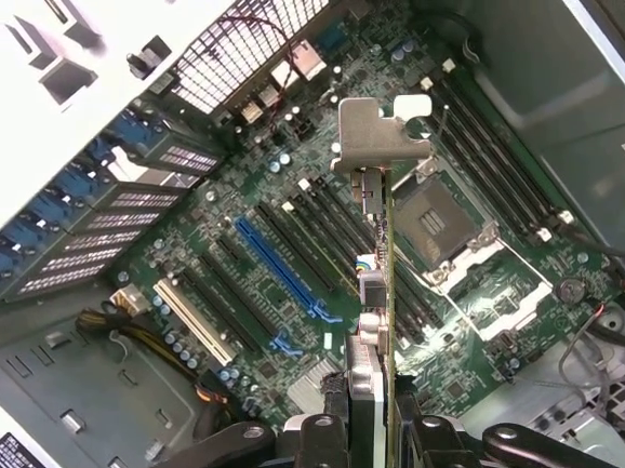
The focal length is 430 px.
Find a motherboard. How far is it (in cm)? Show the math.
Pixel: (249, 272)
Opposite edges: (205, 371), (511, 132)
Apparent size = √((511 - 205)² + (371 - 132)²) = 388 px
Real size ≈ 31.2 cm
Distance from the camera = focal length · real size / apparent size = 430 · 31.2 / 388 = 34.6 cm
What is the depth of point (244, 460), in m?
0.096
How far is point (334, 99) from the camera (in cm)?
31.7
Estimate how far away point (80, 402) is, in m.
0.254
